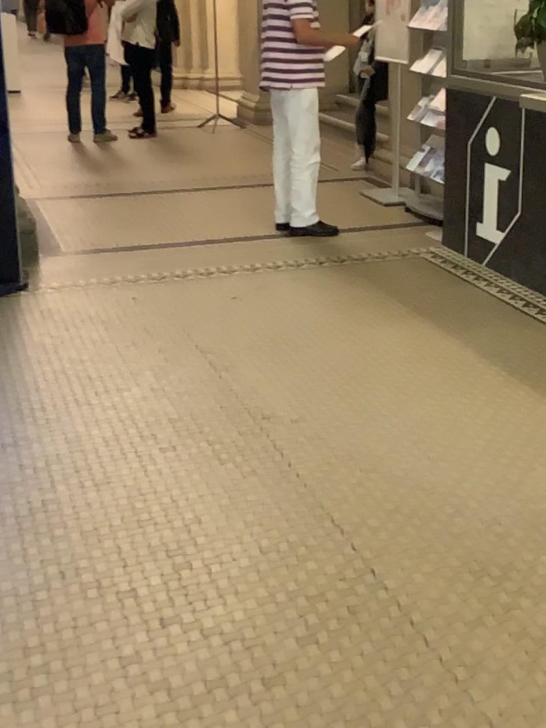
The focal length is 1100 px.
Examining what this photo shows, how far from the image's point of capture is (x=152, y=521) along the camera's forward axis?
3.19m

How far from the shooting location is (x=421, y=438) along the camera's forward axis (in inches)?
146

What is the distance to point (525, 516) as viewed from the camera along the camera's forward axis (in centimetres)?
315

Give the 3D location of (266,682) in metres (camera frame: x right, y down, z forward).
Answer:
(-0.01, 0.69, 2.48)

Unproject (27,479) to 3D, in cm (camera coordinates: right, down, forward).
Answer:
(-74, 35, 346)

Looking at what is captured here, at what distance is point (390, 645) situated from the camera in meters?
2.59

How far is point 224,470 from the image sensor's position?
3501 millimetres

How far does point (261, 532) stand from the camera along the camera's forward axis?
10.2 ft

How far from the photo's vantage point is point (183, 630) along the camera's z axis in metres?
2.68

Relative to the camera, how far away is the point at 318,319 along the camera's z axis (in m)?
4.91

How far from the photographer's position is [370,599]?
2771 millimetres

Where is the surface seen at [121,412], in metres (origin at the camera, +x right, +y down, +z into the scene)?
(-0.53, 0.17, 3.96)
